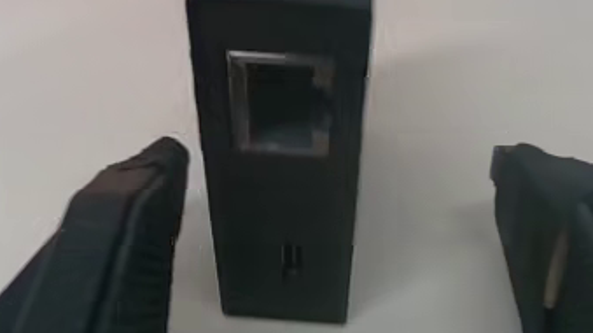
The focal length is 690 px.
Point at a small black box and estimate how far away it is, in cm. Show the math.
Position in the image: (286, 62)
Endpoints: (194, 74), (365, 83)
Size in pixels = √((365 − 194)² + (83 − 74)²) = 171 px
Real size ≈ 2.0 cm
Depth = focal length × real size / size in pixels = 690 × 2.0 / 171 = 8.1 cm
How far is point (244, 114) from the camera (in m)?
0.083
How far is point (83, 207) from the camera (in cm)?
8.1
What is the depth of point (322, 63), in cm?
7.8
